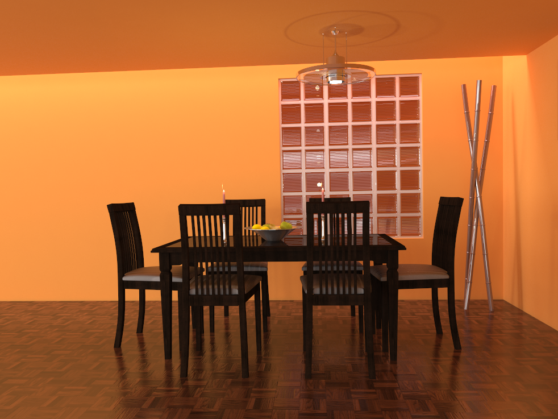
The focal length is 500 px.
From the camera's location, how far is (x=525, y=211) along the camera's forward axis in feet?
11.1

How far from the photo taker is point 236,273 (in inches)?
120

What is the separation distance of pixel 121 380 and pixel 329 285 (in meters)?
1.05

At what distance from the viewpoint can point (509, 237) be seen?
3677 mm

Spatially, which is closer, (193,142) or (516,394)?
(516,394)

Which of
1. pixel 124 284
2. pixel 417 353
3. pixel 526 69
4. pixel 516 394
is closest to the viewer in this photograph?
pixel 516 394

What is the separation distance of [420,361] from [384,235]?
2.57 ft

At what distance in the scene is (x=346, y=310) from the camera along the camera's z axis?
355 centimetres

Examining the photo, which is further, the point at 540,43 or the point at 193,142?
the point at 193,142

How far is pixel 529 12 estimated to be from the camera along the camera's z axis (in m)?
2.52

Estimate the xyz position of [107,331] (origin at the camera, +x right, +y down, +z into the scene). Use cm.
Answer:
(-107, 76, 314)

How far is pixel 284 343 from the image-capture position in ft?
9.25

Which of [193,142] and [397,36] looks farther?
[193,142]

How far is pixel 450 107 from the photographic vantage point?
3.79m

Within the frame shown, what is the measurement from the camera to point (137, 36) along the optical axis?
9.08 feet

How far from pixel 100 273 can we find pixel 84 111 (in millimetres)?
1301

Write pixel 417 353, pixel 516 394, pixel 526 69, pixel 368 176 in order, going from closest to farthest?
pixel 516 394, pixel 417 353, pixel 526 69, pixel 368 176

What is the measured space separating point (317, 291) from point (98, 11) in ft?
5.46

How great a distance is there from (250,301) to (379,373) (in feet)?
5.71

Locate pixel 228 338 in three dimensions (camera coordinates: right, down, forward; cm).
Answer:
(-29, 75, 293)

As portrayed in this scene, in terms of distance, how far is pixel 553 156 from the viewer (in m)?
2.99

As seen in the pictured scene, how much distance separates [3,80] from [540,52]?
12.9 feet

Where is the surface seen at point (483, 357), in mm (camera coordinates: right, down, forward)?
(1021, 739, 2514)
